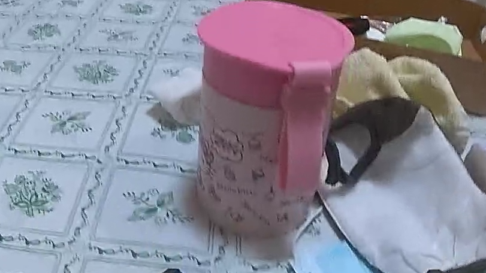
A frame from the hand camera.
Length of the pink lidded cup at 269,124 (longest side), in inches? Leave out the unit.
6.1
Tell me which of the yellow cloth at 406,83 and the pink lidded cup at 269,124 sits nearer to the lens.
pink lidded cup
